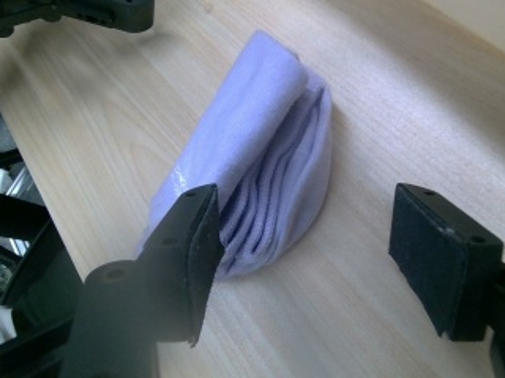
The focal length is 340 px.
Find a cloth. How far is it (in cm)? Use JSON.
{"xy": [258, 148], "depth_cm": 11.7}
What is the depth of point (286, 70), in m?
0.109
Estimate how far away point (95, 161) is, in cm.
19.3
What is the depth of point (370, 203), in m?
0.125
